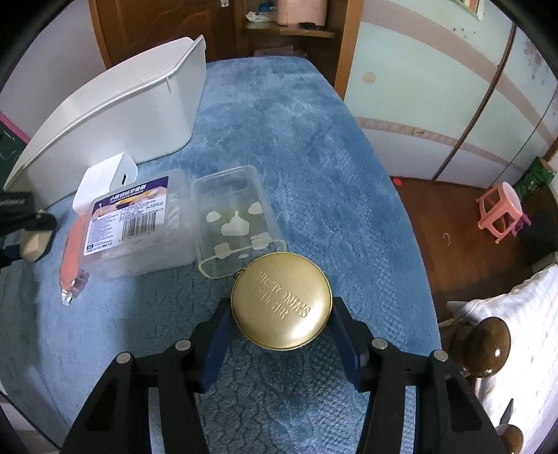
Vertical direction of the gold round tin seen at (281,295) from the blue cover seen at (270,114) in the frame: down
Camera depth of the blue cover seen at (270,114) relative to the gold round tin seen at (281,295): farther.
